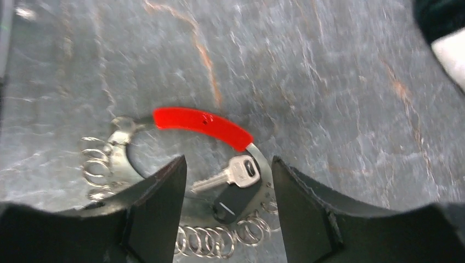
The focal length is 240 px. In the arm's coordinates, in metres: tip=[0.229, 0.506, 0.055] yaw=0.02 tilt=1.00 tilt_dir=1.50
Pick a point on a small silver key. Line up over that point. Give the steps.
Small silver key: pixel (241, 173)
Going straight down, the gripper lands at: (221, 158)
Error right in the image ≈ 0.017 m
Error up in the image ≈ -0.012 m
Image right, in the arm's axes = (cos(yaw), sin(yaw)) = (cos(0.02), sin(0.02)) = (1.000, 0.020)
Image up, in the arm's axes = (-sin(yaw), cos(yaw)) = (-0.020, 1.000)
Move = error right × image right + error up × image up = 0.017 × (1.000, 0.020) + (-0.012) × (-0.020, 1.000) = (0.017, -0.012) m
Goal = tip + move = (0.229, 0.506) + (0.017, -0.012) = (0.246, 0.494) m
Length of the move = √(0.017² + (-0.012)²) = 0.021 m
Already lined up (within 0.02 m)? 0.021 ≥ 0.02, so no
